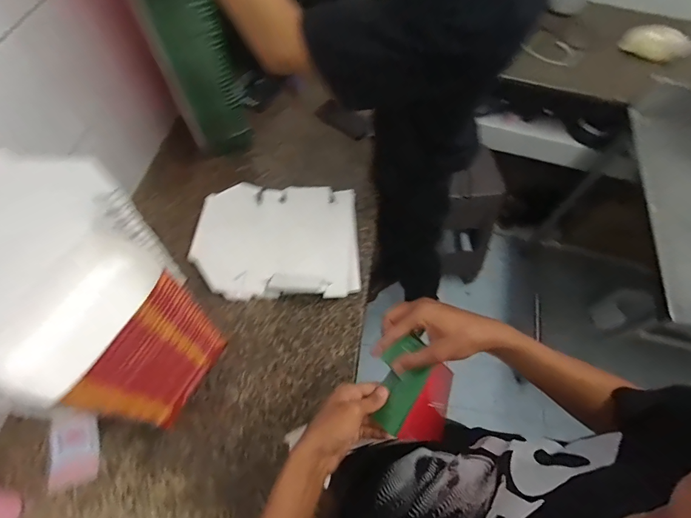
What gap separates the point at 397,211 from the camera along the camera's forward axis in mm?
1373

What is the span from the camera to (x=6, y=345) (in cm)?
41.5

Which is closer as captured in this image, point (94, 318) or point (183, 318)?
point (94, 318)

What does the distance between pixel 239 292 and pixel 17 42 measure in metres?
0.546

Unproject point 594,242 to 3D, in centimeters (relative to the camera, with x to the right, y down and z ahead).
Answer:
(106.2, -7.2, 157.0)

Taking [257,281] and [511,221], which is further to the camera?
[511,221]

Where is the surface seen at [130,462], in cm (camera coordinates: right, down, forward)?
(-37.1, 35.0, 63.2)

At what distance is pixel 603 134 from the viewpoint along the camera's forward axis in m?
1.240

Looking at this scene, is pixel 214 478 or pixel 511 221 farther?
pixel 511 221

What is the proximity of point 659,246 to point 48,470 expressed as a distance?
4.497ft

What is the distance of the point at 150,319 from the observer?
1.520 ft

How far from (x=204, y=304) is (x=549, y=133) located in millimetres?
1298

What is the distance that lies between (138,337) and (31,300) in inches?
4.91

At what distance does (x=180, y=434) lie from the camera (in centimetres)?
65.3

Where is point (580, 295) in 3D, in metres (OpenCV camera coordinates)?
(1.109, 0.172, 1.736)

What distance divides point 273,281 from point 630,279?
1586mm

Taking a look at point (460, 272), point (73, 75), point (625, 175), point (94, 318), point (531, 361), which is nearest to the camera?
point (531, 361)

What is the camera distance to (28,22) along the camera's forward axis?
0.595 m

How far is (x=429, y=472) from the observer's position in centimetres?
47.1

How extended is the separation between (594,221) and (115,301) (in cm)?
168.1

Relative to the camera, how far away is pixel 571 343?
1.792 m

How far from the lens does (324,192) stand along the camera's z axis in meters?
0.913

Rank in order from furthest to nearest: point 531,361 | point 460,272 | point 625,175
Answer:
point 460,272 > point 625,175 > point 531,361
